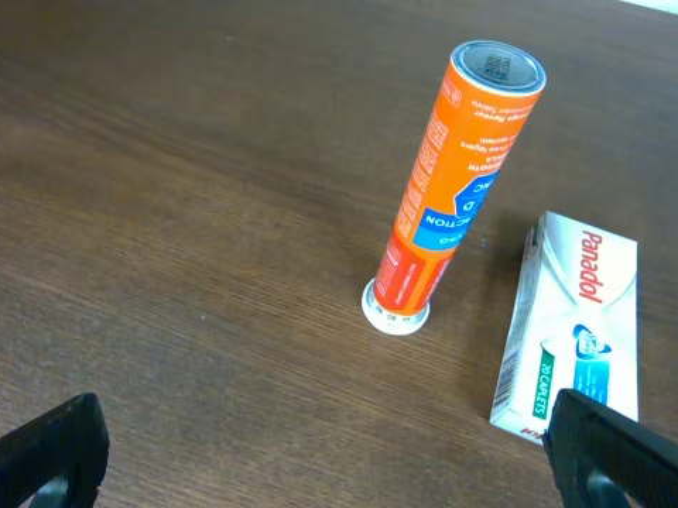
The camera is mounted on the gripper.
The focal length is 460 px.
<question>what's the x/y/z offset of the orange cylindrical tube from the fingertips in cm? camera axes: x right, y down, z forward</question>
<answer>4.7, -8.4, 3.5</answer>
